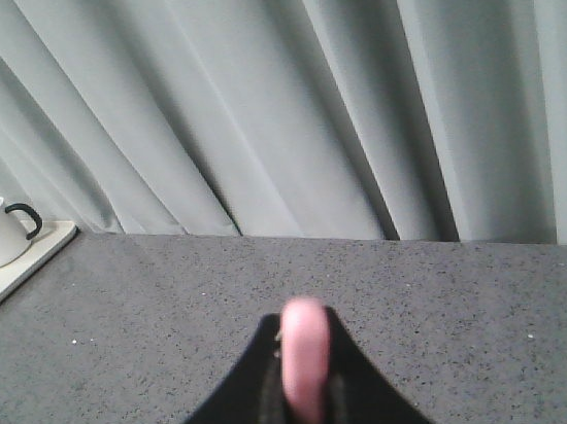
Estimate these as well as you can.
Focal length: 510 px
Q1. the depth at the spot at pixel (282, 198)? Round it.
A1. Approximately 56 cm

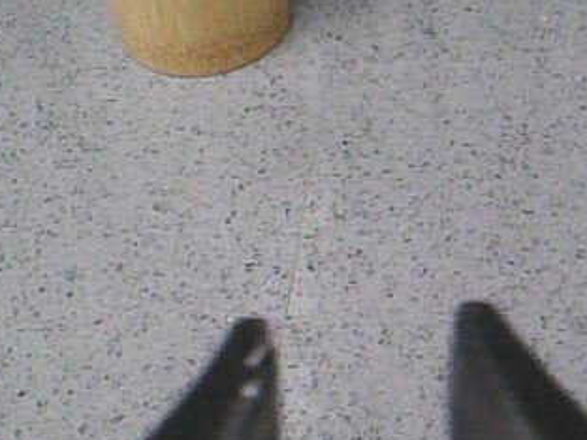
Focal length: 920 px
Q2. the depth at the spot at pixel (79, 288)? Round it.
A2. Approximately 34 cm

